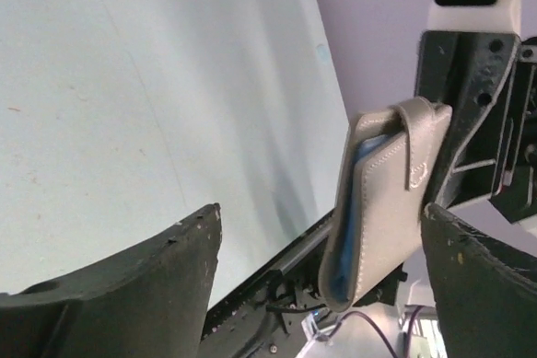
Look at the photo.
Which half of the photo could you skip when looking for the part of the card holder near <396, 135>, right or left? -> Left
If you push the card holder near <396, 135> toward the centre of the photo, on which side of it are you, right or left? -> Right
